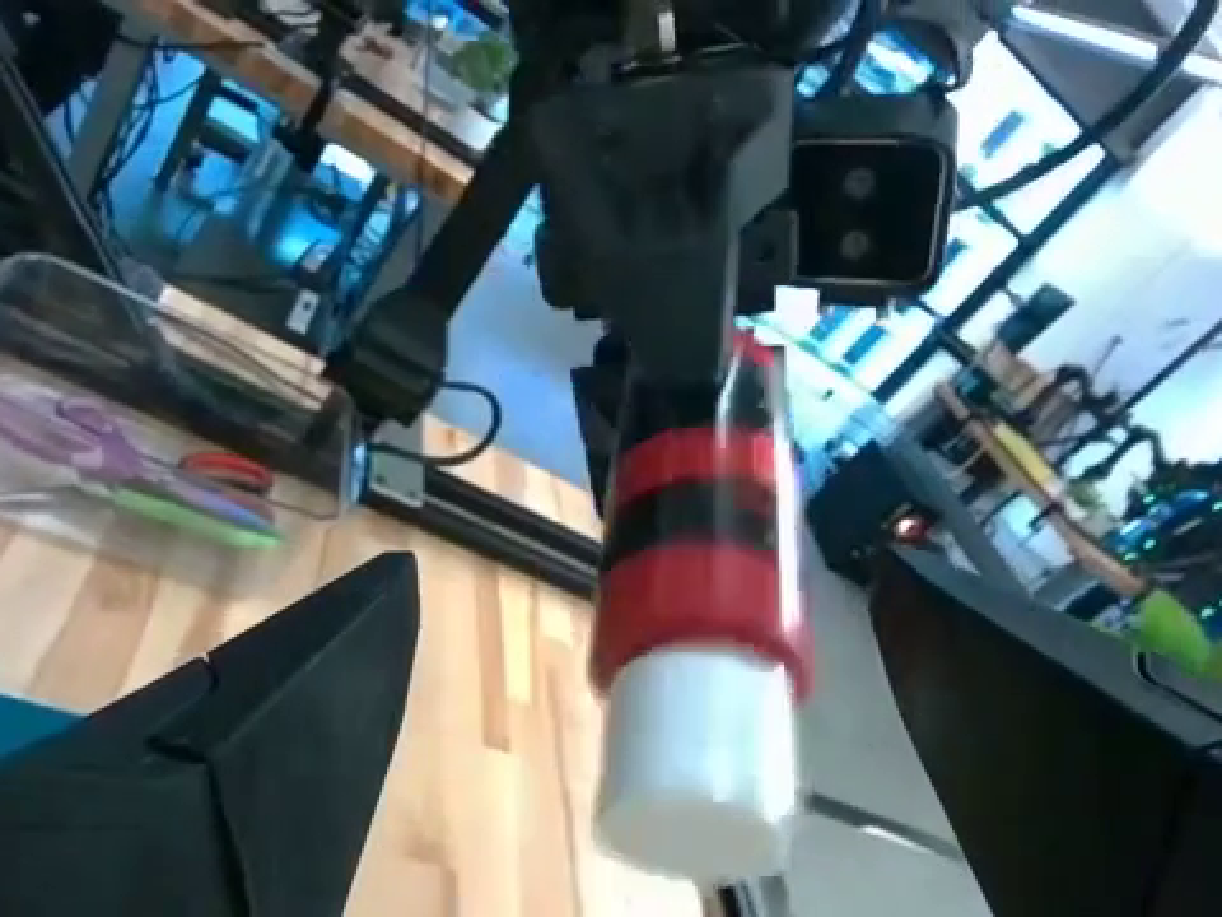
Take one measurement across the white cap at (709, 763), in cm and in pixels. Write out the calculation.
Actual size ≈ 2.4 cm
Edge pixels: (604, 753), (794, 772)
Apparent size = √((794 − 604)² + (772 − 753)²) = 191 px
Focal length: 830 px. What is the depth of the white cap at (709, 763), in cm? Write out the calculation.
Depth = focal length × actual size / apparent size = 830 × 2.4 / 191 = 10.4 cm
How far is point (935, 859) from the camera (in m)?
2.537
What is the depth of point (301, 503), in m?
0.664
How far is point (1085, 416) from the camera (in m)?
3.846
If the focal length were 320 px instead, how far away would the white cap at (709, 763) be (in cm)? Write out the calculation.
Depth = focal length × actual size / apparent size = 320 × 2.4 / 191 = 4.0 cm
